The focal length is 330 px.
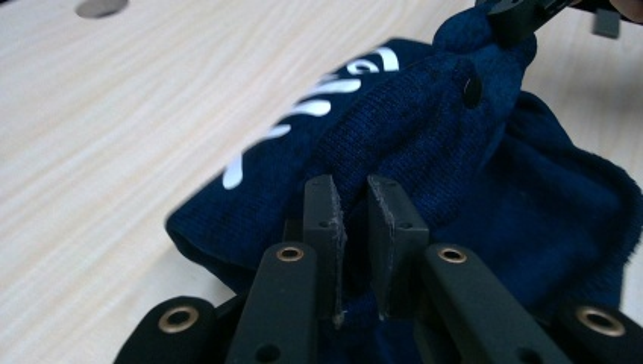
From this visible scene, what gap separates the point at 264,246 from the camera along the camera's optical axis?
4.28 inches

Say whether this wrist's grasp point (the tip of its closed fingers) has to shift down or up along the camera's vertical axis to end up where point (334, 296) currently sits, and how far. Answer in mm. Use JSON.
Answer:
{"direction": "down", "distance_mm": 20}

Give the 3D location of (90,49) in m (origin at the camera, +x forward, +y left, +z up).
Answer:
(0.286, 0.203, 0.117)

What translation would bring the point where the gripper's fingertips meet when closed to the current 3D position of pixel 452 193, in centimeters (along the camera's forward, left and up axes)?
(0.1, -3.6, 0.4)

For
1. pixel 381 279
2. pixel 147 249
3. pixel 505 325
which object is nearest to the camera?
pixel 505 325

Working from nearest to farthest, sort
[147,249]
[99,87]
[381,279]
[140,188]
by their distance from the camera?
[381,279] < [147,249] < [140,188] < [99,87]

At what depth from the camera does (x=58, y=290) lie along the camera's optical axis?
0.548ft

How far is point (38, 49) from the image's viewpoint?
0.939 ft

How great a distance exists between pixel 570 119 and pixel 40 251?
35.4 cm

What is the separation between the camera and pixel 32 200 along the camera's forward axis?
0.647 feet

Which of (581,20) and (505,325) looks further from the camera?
(581,20)

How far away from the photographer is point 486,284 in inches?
2.41

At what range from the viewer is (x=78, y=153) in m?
0.218

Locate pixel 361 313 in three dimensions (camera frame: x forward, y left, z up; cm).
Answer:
(9.9, -1.2, -3.9)

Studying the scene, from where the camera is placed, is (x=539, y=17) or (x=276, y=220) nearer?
(x=276, y=220)

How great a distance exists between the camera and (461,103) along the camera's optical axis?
127 mm

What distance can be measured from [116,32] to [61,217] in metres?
0.196

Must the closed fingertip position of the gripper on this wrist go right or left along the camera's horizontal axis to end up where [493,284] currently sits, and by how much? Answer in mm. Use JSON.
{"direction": "right", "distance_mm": 22}

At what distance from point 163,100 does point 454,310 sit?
0.253m

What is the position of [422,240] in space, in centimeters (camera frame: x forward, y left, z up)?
(7.5, -2.3, -1.3)

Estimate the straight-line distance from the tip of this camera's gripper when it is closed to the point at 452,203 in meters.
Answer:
0.036

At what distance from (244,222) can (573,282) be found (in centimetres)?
16.3

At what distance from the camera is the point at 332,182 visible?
3.88 inches

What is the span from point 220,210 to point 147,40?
259 mm

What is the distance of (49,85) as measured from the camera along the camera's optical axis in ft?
0.847

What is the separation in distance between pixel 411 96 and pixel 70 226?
19.9cm
